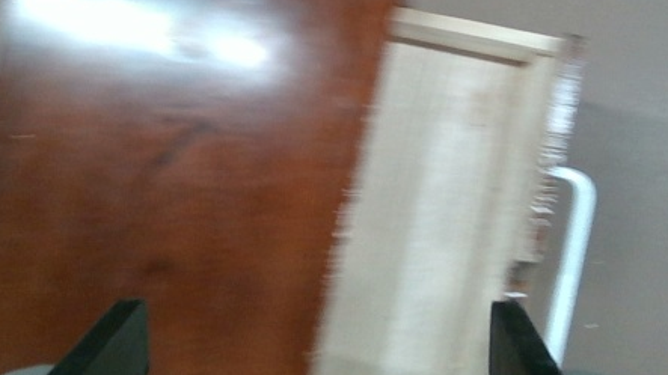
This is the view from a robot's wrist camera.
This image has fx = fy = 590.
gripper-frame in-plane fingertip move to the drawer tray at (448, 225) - Right: 3.0 inches, down: 1.6 inches
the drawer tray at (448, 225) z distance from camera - 16.4 inches
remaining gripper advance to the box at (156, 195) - 7.7 inches
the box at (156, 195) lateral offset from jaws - Left: 4.4 inches
